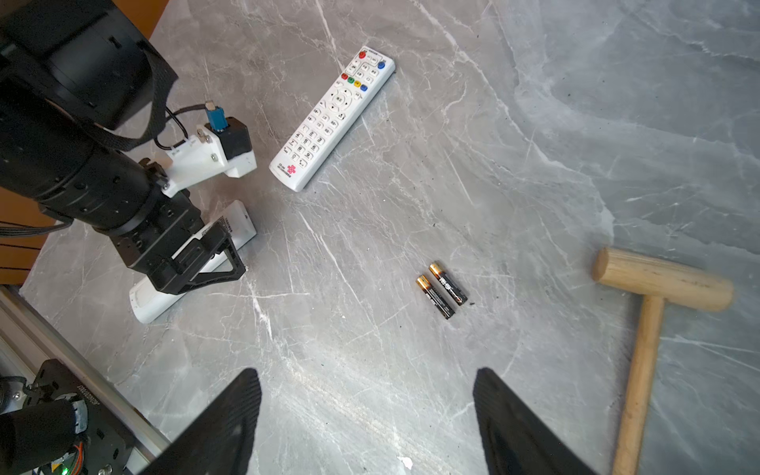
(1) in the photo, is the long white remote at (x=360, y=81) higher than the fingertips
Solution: Yes.
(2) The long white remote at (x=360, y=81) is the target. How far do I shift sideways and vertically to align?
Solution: 1 centimeter left, 9 centimeters up.
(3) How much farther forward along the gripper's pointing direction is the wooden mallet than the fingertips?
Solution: About 9 centimeters.
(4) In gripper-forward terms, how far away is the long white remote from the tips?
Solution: About 29 centimeters.
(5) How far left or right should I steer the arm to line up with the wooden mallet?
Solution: 21 centimeters right.
